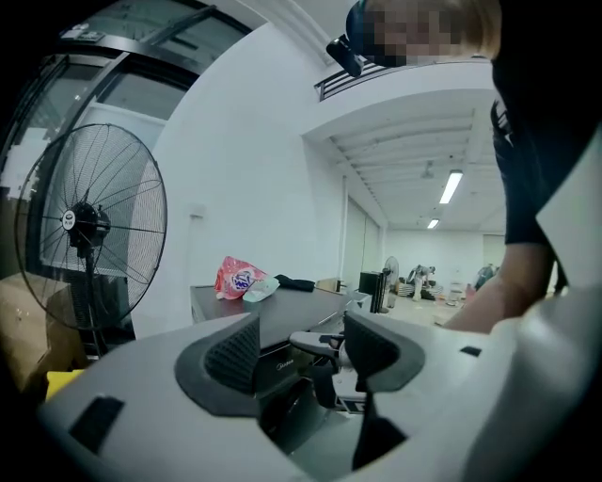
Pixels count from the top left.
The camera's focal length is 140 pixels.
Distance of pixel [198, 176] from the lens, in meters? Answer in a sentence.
The depth is 0.78 m.
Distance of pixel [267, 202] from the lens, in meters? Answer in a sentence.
The depth is 1.22 m.
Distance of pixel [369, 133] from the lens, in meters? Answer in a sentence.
The depth is 1.58 m.
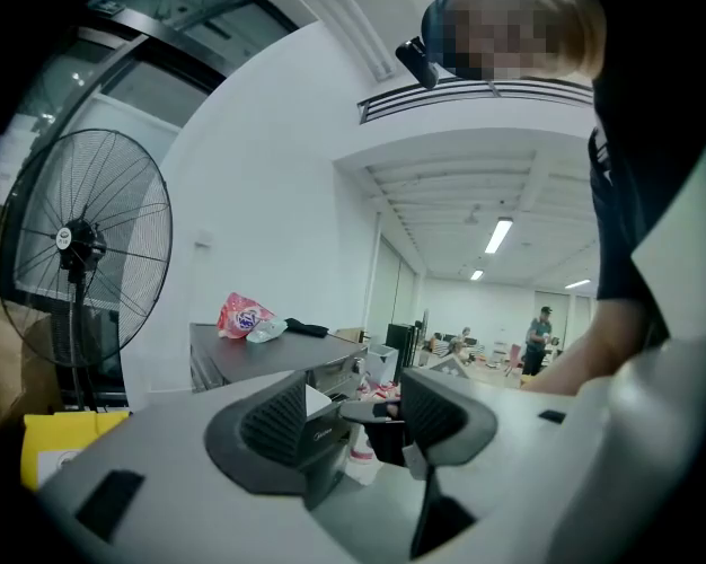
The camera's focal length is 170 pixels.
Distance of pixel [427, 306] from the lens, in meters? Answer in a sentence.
The depth is 5.06 m.
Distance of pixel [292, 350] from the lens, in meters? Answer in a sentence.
The depth is 0.55 m.
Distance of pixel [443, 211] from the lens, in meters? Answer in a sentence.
The depth is 2.47 m.
